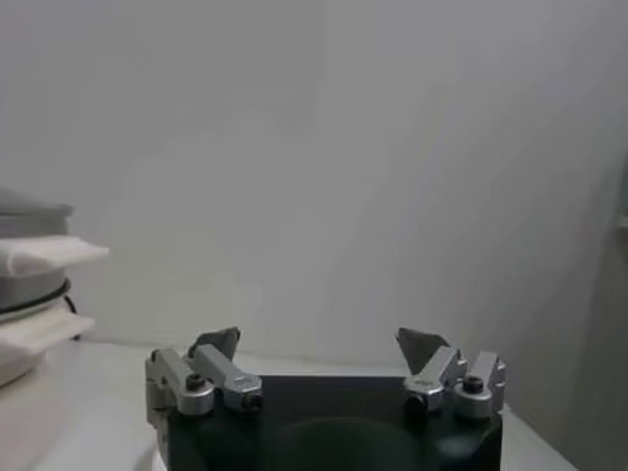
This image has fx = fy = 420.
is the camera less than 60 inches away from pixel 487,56 Yes
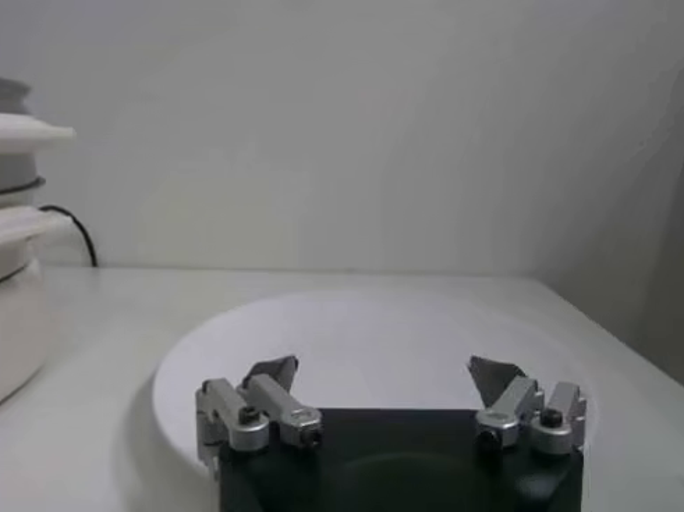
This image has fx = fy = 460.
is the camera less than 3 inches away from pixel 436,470 No
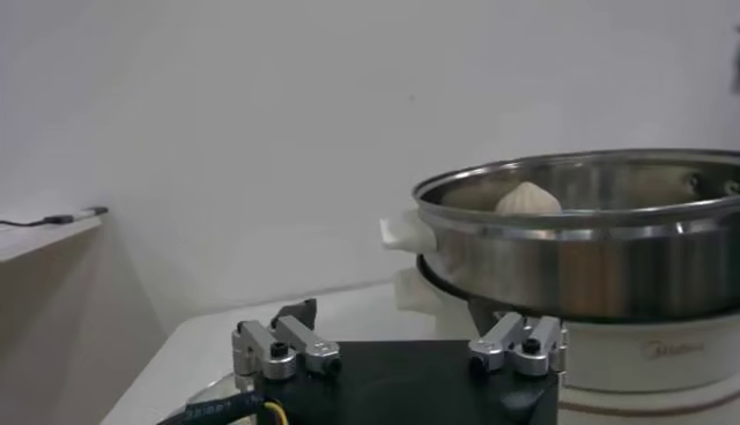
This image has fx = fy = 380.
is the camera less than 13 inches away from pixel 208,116 No
